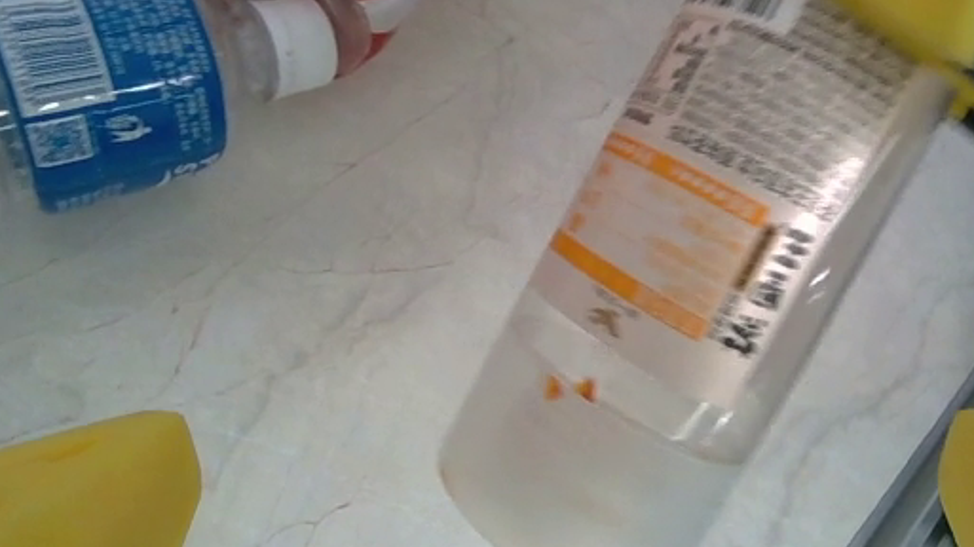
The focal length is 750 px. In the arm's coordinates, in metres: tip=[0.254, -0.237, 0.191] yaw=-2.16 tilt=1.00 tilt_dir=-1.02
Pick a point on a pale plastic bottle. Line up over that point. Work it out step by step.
Pale plastic bottle: pixel (608, 424)
Spot straight below the gripper: (257, 479)
Error right in the picture ≈ 0.024 m
Error up in the picture ≈ 0.006 m
Picture right, in the arm's axes = (cos(yaw), sin(yaw)) = (cos(-2.16), sin(-2.16)) = (-0.556, -0.831)
Picture up, in the arm's axes = (-sin(yaw), cos(yaw)) = (0.831, -0.556)
Move = error right × picture right + error up × picture up = 0.024 × (-0.556, -0.831) + 0.006 × (0.831, -0.556) = (-0.008, -0.023) m
New position = tip + move = (0.254, -0.237) + (-0.008, -0.023) = (0.246, -0.260) m
Distance to move = √((-0.008)² + (-0.023)²) = 0.024 m
Lined up already (within 0.02 m)? 0.024 ≥ 0.02, so no
